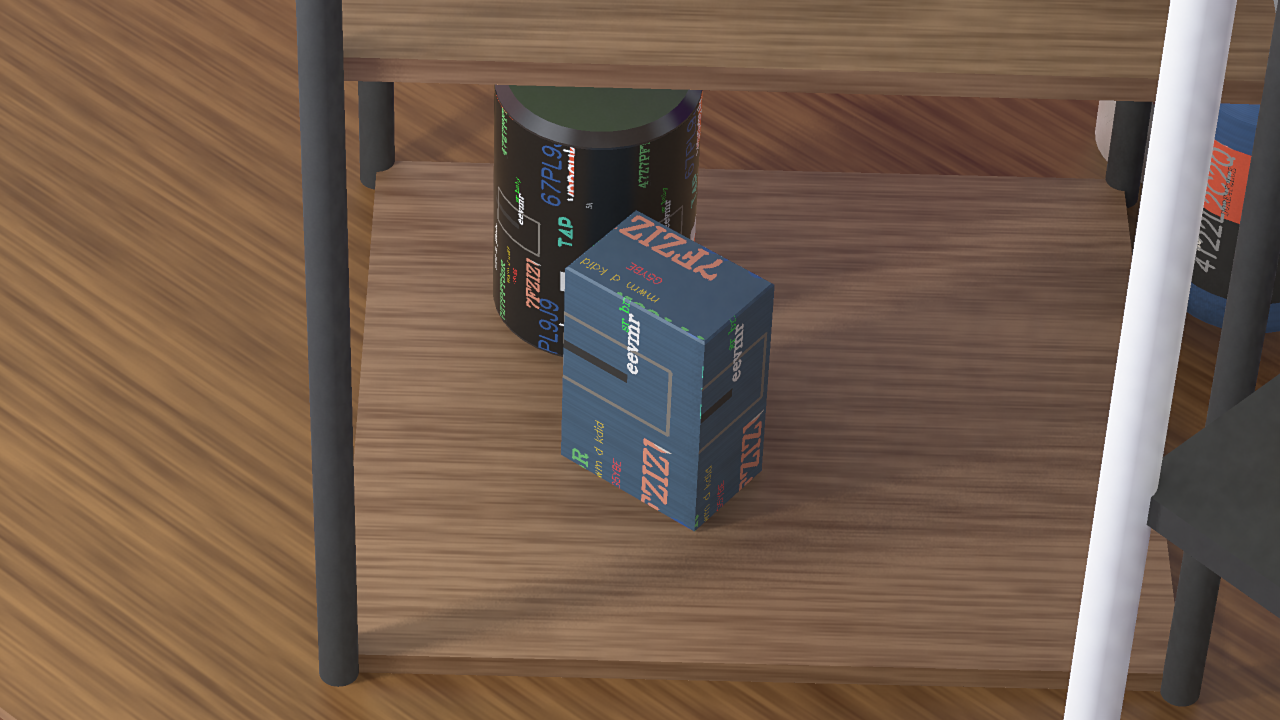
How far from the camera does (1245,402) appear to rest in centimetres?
112.6

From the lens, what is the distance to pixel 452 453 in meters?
1.486

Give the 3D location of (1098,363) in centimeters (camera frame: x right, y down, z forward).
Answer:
(16.9, 0.1, 153.1)

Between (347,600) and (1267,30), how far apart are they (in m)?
0.364

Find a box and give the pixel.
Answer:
(665, 369)

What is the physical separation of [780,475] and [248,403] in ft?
0.647

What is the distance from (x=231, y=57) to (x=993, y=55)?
19.50 inches

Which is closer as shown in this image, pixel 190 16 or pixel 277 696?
pixel 277 696

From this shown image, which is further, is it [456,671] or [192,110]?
[192,110]

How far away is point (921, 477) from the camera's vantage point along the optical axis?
1485 mm

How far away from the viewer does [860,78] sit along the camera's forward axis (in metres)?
1.239

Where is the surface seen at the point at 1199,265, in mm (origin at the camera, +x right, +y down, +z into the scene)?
(209, -35, 1547)

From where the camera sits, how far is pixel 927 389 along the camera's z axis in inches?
59.76

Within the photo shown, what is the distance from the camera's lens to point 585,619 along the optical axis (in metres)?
1.429

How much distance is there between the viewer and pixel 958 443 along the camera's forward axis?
4.914ft

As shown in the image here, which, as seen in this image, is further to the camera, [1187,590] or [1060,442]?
[1060,442]

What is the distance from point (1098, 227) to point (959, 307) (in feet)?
0.239

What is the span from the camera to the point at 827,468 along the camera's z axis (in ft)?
4.877
